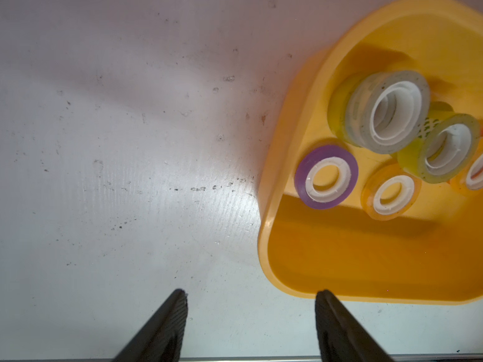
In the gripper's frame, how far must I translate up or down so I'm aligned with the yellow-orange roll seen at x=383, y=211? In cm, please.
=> Down: 2.4 cm
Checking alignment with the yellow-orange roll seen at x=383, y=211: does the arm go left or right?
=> Right
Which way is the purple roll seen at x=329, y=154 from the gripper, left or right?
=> Right
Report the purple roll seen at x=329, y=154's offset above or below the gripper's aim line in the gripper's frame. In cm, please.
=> Up: 3.3 cm
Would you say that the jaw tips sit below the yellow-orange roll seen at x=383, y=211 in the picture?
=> Yes
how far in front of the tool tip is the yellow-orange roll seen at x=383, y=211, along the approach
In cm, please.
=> Around 10.7 cm
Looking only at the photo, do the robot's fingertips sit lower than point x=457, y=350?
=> No
